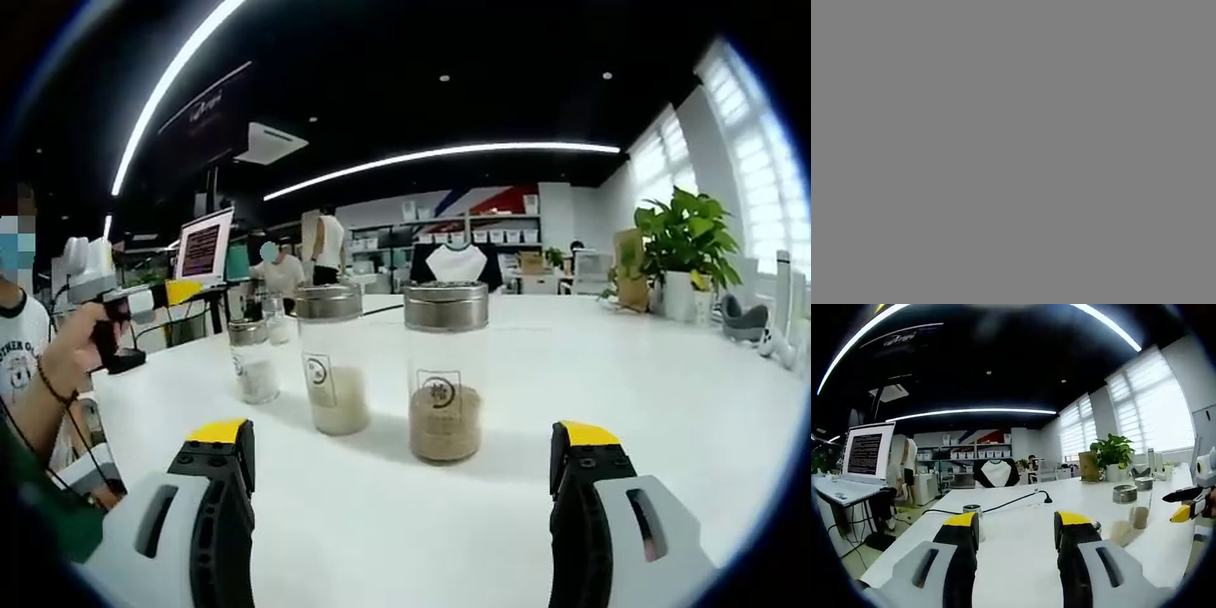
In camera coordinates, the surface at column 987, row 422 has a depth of 5.03 m.
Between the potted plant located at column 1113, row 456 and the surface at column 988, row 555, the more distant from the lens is the potted plant located at column 1113, row 456.
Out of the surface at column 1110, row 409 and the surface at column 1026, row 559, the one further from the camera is the surface at column 1110, row 409.
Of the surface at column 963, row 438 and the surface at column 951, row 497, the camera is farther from the surface at column 963, row 438.
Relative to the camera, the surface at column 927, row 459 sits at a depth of 4.23 m.
